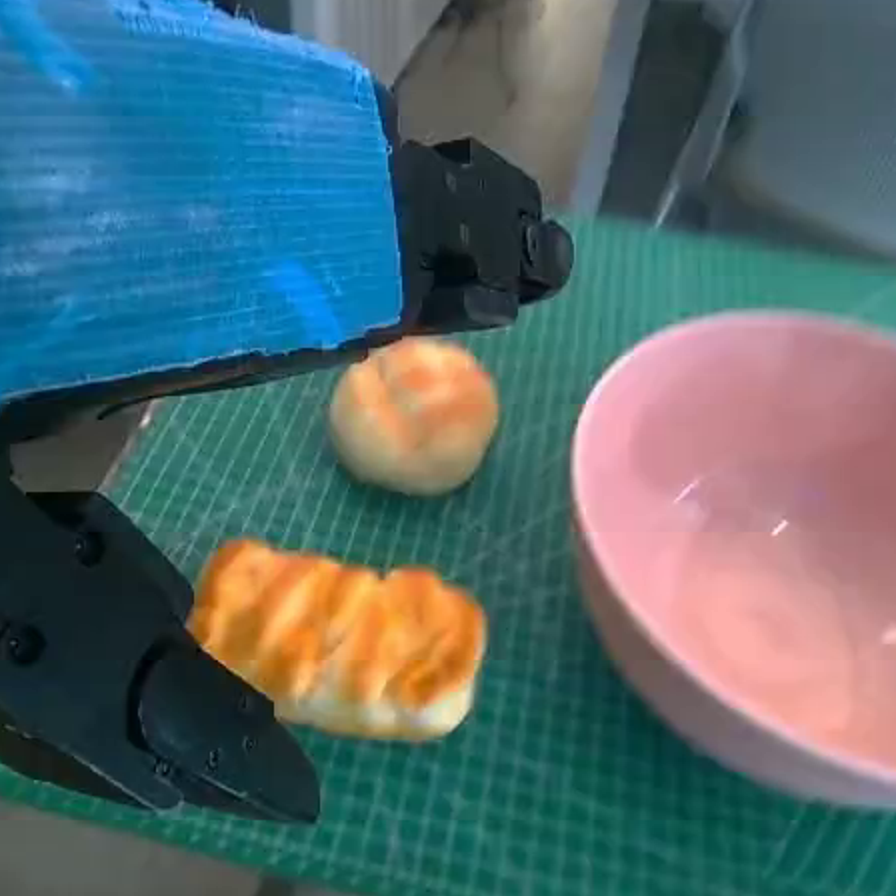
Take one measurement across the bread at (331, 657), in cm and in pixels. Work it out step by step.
True span ≈ 5.9 cm
Edges: (321, 726), (347, 564)
Apparent span = √((347 - 321)² + (726 - 564)²) = 164 px
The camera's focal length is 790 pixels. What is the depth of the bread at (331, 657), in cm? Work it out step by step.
Depth = focal length · true span / apparent span = 790 · 5.9 / 164 = 28.4 cm
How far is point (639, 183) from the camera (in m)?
1.44
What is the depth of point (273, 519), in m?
0.35
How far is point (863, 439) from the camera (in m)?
0.33
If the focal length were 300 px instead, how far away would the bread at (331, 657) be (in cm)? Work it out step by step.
Depth = focal length · true span / apparent span = 300 · 5.9 / 164 = 10.8 cm
